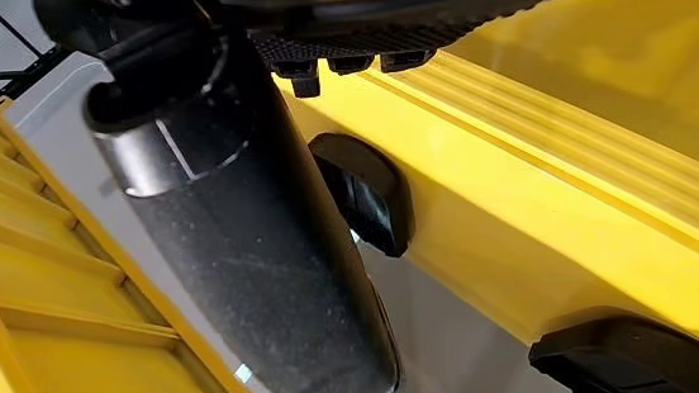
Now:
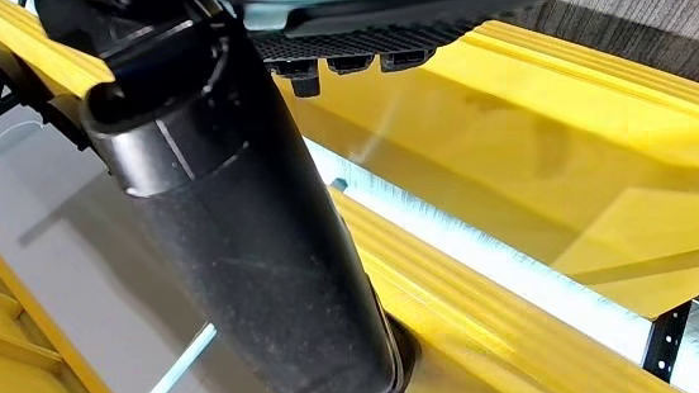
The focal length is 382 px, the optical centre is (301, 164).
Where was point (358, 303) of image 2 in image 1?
on the gripper
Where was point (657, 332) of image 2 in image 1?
out of view
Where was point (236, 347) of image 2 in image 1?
on the gripper
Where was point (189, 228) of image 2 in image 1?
on the gripper
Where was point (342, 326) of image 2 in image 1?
on the gripper
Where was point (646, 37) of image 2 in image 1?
out of view
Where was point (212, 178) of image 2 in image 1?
on the gripper
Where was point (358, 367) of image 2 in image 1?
on the gripper
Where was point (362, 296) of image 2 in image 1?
on the gripper
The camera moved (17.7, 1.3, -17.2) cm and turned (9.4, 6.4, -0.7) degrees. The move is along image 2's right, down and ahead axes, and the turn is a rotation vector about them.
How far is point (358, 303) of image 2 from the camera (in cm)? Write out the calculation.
Match in image 1: it moves with the camera, so can't triangulate
Depth: about 8.1 cm
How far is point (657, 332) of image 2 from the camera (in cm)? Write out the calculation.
Match in image 1: out of view, so can't triangulate
Depth: about 73.3 cm
